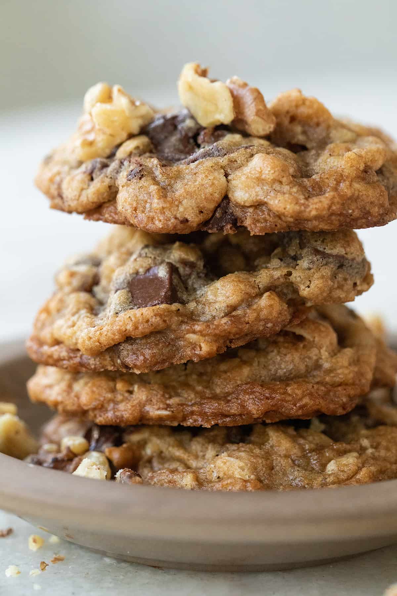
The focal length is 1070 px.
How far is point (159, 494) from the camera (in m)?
0.204
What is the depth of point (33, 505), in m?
0.208
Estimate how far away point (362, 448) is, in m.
0.246
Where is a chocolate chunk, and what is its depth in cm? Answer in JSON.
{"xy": [174, 135], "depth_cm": 24.8}
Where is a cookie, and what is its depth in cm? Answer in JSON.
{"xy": [189, 296], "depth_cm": 23.9}
